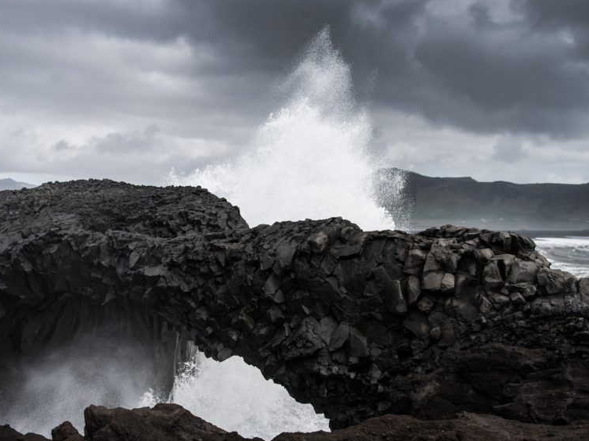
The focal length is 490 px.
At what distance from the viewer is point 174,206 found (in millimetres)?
12061

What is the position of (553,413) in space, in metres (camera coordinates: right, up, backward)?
(2.76, -2.06, -5.43)

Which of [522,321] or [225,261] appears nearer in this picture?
[522,321]

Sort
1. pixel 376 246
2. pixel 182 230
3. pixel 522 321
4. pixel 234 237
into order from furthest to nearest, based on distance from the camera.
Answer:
pixel 182 230
pixel 234 237
pixel 376 246
pixel 522 321

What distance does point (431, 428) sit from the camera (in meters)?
5.35

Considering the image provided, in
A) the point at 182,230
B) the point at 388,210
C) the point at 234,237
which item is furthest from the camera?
the point at 388,210

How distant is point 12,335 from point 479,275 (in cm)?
951

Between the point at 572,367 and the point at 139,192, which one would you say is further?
the point at 139,192

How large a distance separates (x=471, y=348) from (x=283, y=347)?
2.94 metres

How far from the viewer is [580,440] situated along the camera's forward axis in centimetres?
459

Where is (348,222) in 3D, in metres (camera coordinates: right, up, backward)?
(0.94, -0.03, -8.73)

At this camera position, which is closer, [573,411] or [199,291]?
[573,411]

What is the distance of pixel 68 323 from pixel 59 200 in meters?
3.02

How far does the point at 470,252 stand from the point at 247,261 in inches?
145

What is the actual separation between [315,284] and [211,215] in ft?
14.7

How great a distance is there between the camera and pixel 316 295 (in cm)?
814

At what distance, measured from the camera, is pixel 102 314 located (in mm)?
11292

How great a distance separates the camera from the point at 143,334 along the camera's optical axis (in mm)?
11606

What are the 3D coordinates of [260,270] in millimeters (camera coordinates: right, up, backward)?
(-594, -859, -8503)

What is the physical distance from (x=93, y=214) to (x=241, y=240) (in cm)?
423

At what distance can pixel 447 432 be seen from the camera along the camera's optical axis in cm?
508

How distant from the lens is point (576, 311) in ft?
21.1

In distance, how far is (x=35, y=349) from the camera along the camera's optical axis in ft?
35.1
